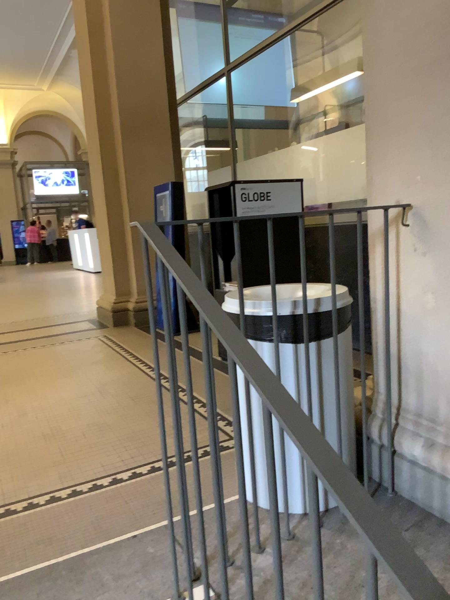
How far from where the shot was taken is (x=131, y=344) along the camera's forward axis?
14.8ft

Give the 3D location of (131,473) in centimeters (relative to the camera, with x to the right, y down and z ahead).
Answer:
(-39, 71, 204)

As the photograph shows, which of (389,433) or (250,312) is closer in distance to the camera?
(250,312)

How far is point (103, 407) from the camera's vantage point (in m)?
2.86

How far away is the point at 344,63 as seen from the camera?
3818mm

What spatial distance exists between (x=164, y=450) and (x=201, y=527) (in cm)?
26

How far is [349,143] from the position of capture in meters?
3.67

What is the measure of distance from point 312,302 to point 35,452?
1514 millimetres

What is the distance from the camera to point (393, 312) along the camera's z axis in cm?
179

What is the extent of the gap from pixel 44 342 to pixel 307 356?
3.69 m

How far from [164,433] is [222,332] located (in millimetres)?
526

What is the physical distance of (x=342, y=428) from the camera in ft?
5.58

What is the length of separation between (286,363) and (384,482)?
63 centimetres

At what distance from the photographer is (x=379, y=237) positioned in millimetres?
1782

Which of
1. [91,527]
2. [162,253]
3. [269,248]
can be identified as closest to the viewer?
[162,253]

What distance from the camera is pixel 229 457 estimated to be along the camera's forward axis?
2.09 metres

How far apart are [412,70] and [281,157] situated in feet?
9.52

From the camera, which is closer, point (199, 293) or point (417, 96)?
point (199, 293)

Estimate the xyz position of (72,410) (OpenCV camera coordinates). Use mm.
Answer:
(-868, 634, 2840)

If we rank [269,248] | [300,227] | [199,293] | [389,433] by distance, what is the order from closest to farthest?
[199,293] < [389,433] < [300,227] < [269,248]

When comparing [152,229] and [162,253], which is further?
[152,229]

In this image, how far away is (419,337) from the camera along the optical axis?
1689 mm

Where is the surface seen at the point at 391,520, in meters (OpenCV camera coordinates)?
(0.53, 0.71, 1.59)
